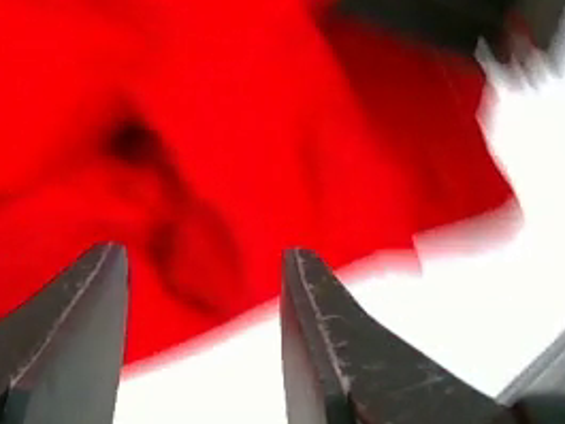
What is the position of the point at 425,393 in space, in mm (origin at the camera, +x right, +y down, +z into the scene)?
(14, 18, 85)

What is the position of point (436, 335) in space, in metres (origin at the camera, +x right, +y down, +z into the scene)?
(0.076, 0.061, 0.425)

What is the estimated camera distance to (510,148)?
18.71 inches

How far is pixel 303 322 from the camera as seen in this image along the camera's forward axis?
10.6 centimetres

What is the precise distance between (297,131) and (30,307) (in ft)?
0.688

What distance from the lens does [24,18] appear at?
0.819 ft

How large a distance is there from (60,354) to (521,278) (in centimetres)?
42.4

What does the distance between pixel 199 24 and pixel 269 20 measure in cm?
3.1

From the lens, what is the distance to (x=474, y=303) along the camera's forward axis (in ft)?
1.479

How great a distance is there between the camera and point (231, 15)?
0.997 feet

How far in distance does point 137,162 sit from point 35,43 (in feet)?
0.171

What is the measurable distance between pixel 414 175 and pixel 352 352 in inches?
10.22

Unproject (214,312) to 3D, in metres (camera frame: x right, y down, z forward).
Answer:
(-0.025, 0.035, 0.299)

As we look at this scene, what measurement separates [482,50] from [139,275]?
0.503 feet

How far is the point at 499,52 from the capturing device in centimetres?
31.5

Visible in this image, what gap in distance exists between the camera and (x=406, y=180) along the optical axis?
1.138 feet

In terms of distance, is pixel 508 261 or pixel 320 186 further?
pixel 508 261

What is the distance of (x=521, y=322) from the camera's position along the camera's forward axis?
0.490 m

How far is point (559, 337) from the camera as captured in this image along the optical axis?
0.526 m
